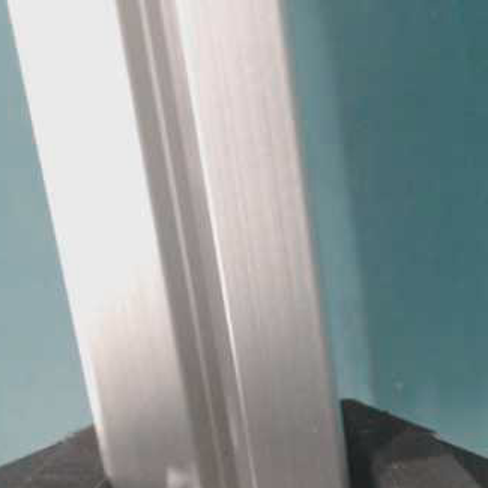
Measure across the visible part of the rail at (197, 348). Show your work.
Physical span ≈ 2.8 cm
Endpoints: (83, 365), (324, 330)
Span in the image = sqrt((324 - 83)^2 + (365 - 330)^2) = 244 px
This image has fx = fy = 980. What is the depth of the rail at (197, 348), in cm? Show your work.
Depth = focal length * physical span / span in the image = 980 * 2.8 / 244 = 11.2 cm
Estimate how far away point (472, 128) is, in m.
0.264
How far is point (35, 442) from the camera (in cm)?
30.6
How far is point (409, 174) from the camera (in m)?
0.269
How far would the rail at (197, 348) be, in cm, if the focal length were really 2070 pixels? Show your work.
Depth = focal length * physical span / span in the image = 2070 * 2.8 / 244 = 23.8 cm
